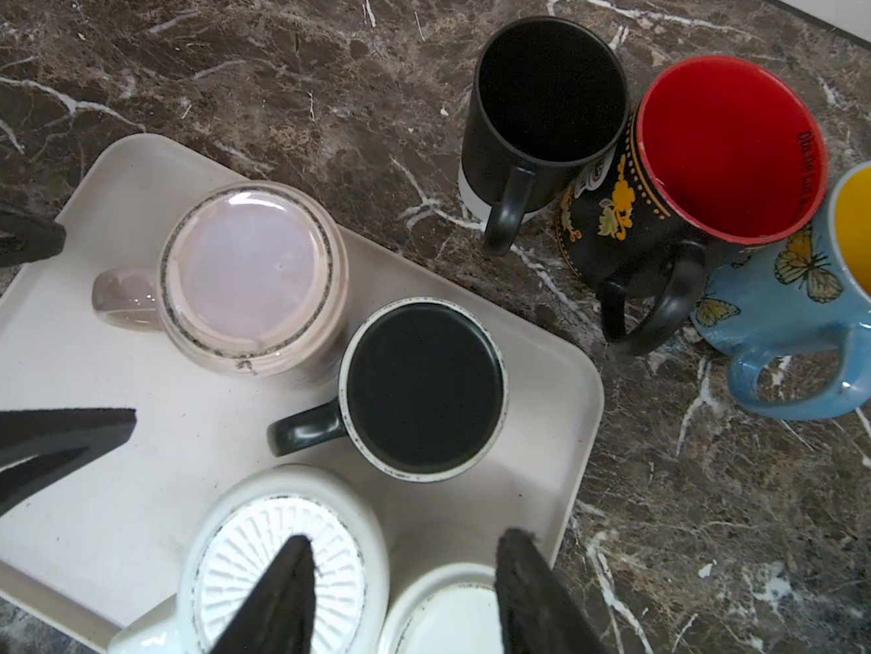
<question>With the camera turned upside down around its lens axis, which side of the black mug at [549, 79] would the red-lined mug at [716, 181] be on, right or left?
Options: right | left</question>
<answer>left</answer>
<question>In the picture, is moving to the tray at [81, 556] from the centre a move towards or away from the right edge?
Options: towards | away from</question>
<answer>away from</answer>
<question>Scanning the picture right to left like Arabic text, which would you reach first, the red-lined mug at [716, 181] or the black mug at [549, 79]?
Options: the black mug | the red-lined mug</question>
<answer>the red-lined mug</answer>
